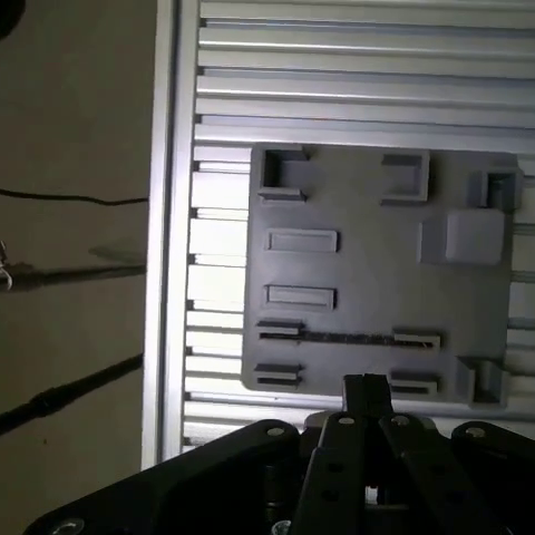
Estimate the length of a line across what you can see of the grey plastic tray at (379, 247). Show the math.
Real span ≈ 21.5 cm
Opposite edges: (247, 264), (510, 280)
Apparent span = sqrt((510 - 247)^2 + (280 - 264)^2) = 263 px
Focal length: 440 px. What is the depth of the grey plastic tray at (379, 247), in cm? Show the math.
Depth = focal length * real span / apparent span = 440 * 21.5 / 263 = 36.0 cm
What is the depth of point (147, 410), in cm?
38.0
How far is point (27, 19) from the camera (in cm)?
115.5
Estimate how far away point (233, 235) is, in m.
0.372
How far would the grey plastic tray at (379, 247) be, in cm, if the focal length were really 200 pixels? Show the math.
Depth = focal length * real span / apparent span = 200 * 21.5 / 263 = 16.3 cm
